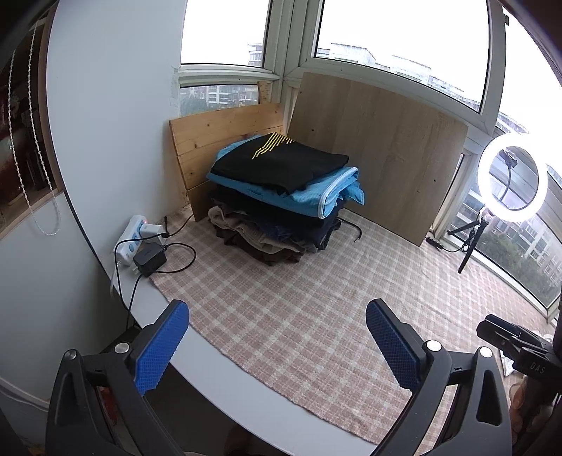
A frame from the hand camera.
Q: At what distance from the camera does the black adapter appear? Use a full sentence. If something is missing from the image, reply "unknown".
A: Seen from the camera, the black adapter lies at a depth of 38.9 centimeters.
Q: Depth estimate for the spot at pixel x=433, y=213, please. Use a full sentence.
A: The spot at pixel x=433, y=213 appears at a camera distance of 51.3 centimeters.
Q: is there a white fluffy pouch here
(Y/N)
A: N.
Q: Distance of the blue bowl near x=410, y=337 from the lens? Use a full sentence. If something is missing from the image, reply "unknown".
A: unknown
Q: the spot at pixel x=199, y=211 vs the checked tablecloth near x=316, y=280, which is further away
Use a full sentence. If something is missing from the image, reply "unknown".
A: Between the spot at pixel x=199, y=211 and the checked tablecloth near x=316, y=280, the more distant from the lens is the spot at pixel x=199, y=211.
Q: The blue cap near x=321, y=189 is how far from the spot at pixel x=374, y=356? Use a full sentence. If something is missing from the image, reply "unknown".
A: unknown
